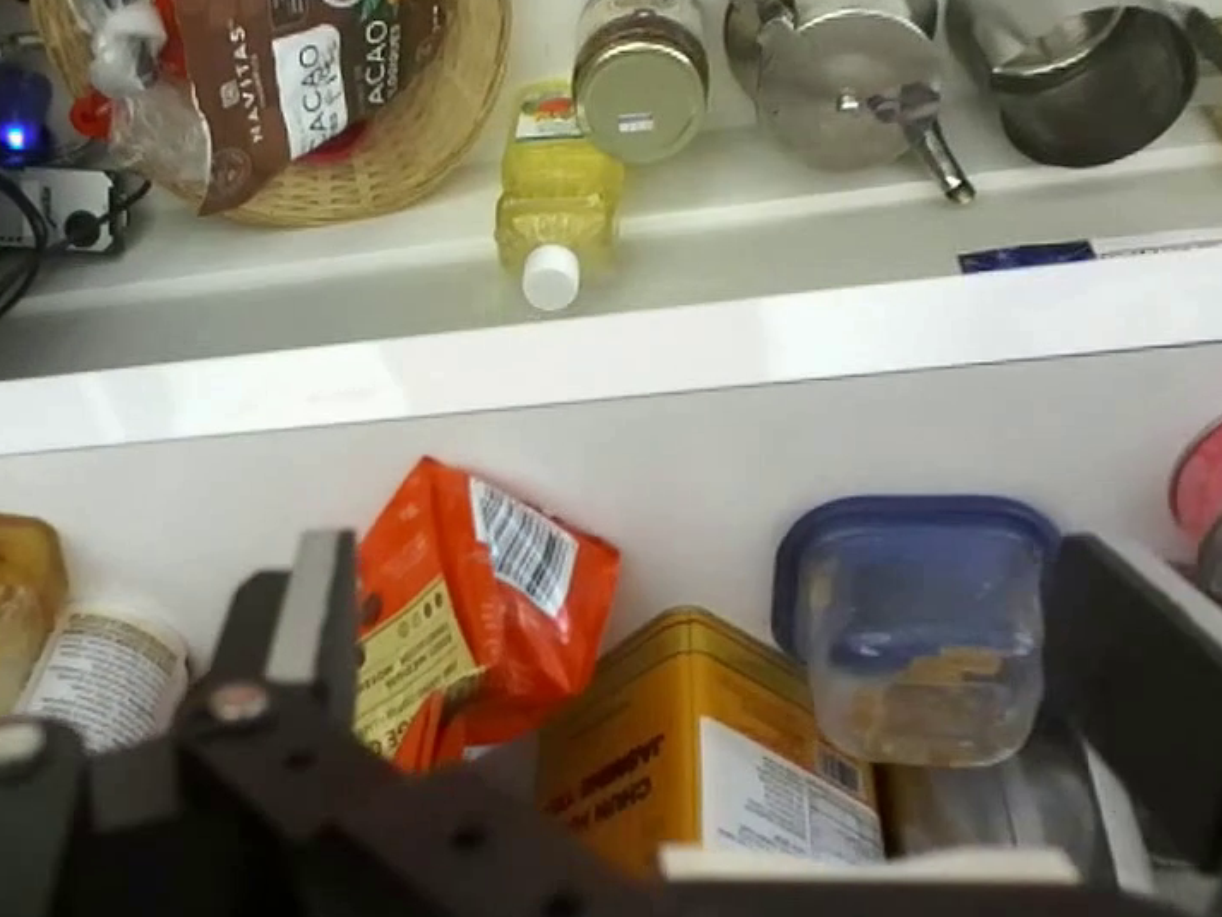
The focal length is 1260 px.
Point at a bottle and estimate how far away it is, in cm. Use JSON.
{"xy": [561, 172], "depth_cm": 71.6}
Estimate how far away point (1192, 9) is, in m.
0.708
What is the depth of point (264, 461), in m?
0.385
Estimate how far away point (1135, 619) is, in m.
0.141
